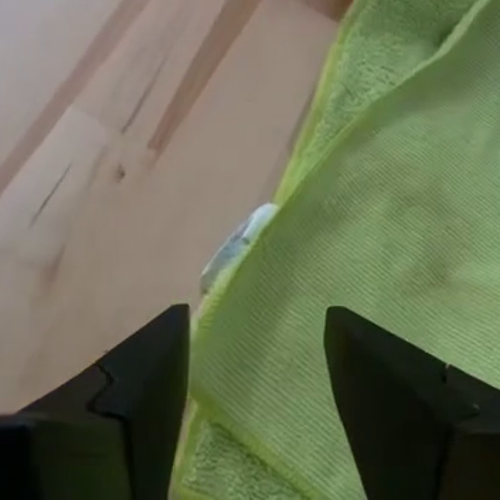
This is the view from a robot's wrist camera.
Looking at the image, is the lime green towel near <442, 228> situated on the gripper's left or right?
Right.
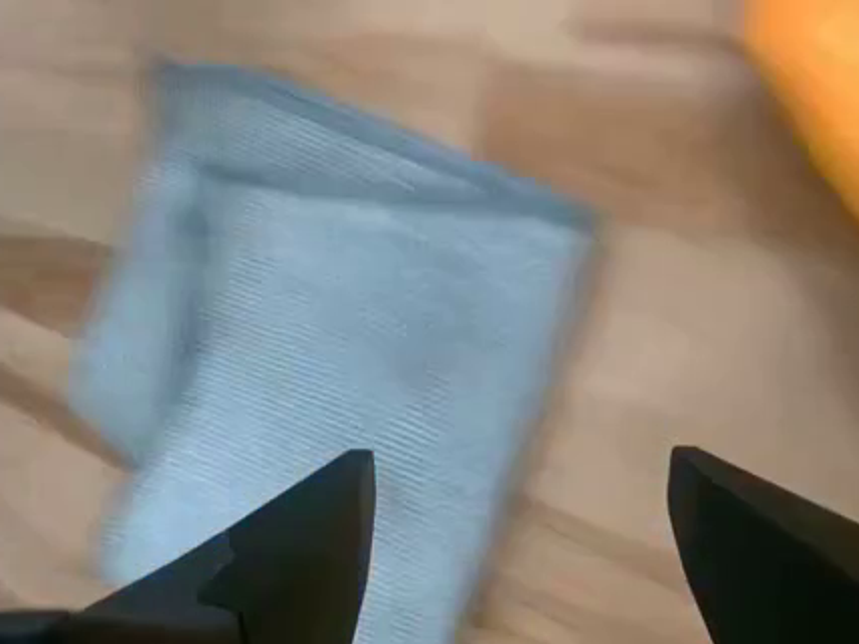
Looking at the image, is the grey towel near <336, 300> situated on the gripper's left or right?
Left.
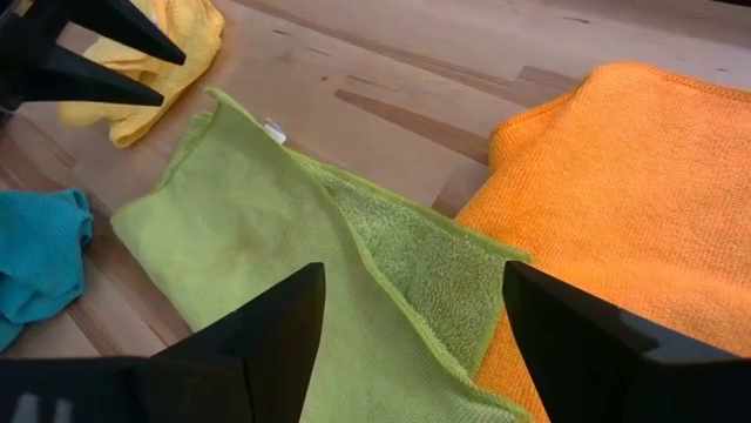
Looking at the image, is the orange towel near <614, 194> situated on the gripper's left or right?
Right.
